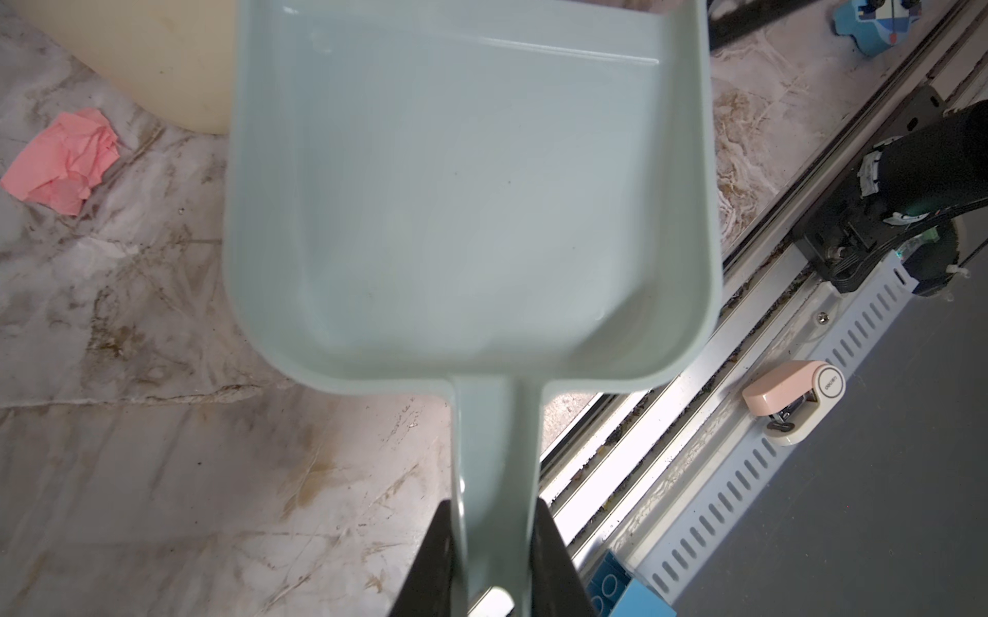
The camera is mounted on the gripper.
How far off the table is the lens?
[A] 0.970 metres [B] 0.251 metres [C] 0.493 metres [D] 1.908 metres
B
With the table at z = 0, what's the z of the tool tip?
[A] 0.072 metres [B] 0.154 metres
B
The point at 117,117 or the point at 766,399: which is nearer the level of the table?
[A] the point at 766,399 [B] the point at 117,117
B
